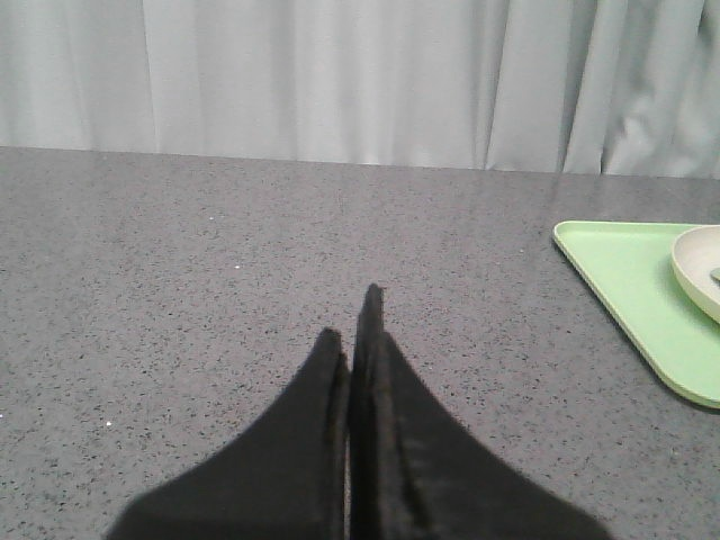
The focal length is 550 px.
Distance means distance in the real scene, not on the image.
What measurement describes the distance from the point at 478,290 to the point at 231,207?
0.288 metres

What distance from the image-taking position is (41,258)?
495 mm

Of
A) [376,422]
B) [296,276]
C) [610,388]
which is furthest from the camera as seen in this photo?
[296,276]

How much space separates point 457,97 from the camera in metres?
0.723

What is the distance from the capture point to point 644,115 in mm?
749

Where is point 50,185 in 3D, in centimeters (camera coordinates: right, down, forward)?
(-35.3, -6.8, 63.1)

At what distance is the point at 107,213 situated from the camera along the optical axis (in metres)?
0.580

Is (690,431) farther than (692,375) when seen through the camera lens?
No

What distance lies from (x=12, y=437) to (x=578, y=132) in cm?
70.8

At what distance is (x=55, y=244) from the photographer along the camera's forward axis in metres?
0.518

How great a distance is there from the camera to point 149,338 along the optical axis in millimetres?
410

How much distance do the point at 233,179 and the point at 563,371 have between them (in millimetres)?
447

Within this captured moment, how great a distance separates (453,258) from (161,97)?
0.428 metres

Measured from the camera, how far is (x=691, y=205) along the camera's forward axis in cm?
70.2

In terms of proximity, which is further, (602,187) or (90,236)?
(602,187)

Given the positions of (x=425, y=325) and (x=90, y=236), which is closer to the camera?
(x=425, y=325)

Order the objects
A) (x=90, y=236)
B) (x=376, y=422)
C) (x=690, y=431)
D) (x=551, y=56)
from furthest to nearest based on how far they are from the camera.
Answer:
1. (x=551, y=56)
2. (x=90, y=236)
3. (x=690, y=431)
4. (x=376, y=422)

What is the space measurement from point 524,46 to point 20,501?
66.6 centimetres

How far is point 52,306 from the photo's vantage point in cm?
43.6

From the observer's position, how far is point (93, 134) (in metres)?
0.723

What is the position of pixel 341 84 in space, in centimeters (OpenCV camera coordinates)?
(-2.5, -20.5, 70.6)

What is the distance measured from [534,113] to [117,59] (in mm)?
531

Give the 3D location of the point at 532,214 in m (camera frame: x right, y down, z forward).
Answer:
(0.202, -0.036, 0.650)
